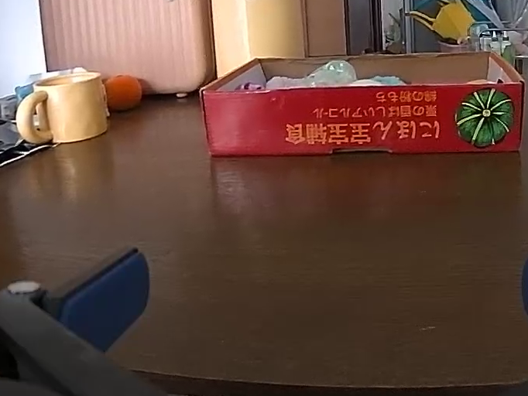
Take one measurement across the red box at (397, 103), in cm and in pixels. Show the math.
Real size ≈ 32.2 cm
Edge pixels: (203, 106), (523, 102)
Apparent size = √((523 − 203)² + (106 − 102)²) = 320 px
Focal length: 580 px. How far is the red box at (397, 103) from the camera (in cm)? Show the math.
Depth = focal length × real size / apparent size = 580 × 32.2 / 320 = 58.4 cm
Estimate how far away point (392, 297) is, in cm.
31.9
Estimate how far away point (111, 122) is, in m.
0.773
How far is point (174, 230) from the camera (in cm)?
42.2
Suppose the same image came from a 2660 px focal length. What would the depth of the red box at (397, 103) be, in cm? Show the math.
Depth = focal length × real size / apparent size = 2660 × 32.2 / 320 = 267.7 cm
